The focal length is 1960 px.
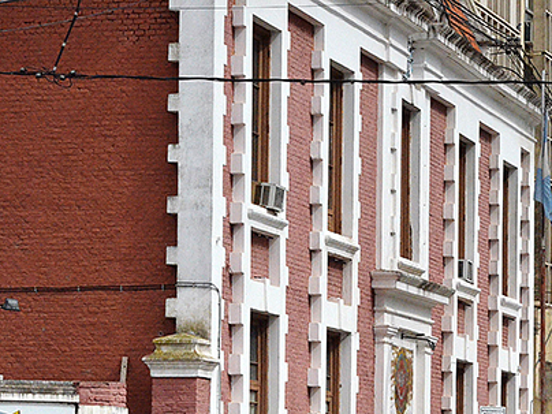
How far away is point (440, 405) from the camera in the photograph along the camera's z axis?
32.5 meters

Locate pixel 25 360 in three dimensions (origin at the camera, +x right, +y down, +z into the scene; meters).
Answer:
(-3.02, 1.84, 23.68)

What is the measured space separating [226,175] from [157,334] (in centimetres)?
211

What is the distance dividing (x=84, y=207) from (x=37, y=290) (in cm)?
115

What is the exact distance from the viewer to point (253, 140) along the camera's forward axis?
2536cm

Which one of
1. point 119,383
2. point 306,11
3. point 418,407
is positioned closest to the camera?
point 119,383

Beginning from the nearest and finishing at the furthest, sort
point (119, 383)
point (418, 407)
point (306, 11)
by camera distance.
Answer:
point (119, 383)
point (306, 11)
point (418, 407)

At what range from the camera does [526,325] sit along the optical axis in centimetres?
3716

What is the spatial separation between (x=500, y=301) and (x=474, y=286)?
1.79m

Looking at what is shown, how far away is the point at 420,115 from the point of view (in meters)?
31.0

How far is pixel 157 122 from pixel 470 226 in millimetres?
11375

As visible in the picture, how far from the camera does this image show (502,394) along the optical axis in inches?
1436

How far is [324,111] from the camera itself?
88.6 ft

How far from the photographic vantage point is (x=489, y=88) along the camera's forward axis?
3409 cm

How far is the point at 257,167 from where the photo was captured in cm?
2549

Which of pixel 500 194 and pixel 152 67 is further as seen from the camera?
pixel 500 194

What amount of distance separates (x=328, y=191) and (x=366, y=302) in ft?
6.37

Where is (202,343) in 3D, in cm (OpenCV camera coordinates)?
(-84, 157, 2262)

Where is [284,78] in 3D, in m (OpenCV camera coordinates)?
(0.12, -1.69, 25.80)

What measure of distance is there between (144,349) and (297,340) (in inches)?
133

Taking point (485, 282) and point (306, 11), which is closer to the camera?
point (306, 11)

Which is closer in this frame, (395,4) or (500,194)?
(395,4)

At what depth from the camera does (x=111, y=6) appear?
23999mm
